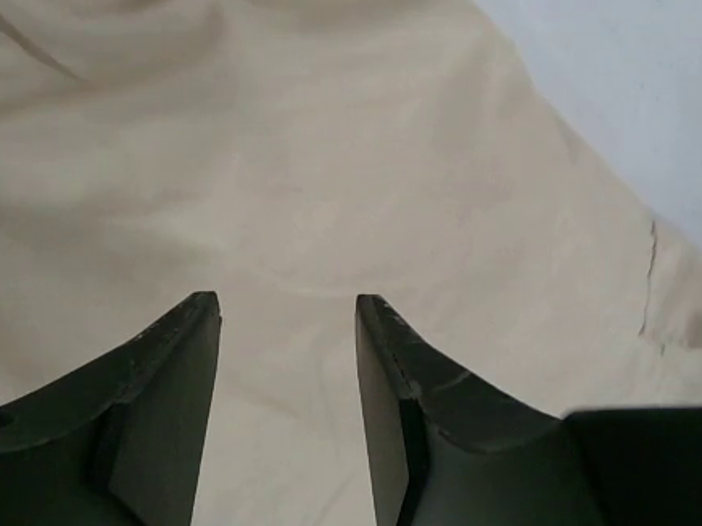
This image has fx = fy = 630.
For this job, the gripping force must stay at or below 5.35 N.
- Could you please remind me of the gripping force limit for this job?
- 5.35 N
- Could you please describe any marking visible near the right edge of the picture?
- There is a thin, dark, uneven line running roughly up and down on the beige material.
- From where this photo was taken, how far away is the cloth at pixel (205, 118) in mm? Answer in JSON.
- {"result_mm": 218}
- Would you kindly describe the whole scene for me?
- A sheet of beige fabric fills most of the view, with a plain white surface showing in the upper right corner. Two dark gripper jaws reach in from the bottom edge with a gap between them. No separate object is visible between the jaws.
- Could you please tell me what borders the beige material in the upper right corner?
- A plain white surface
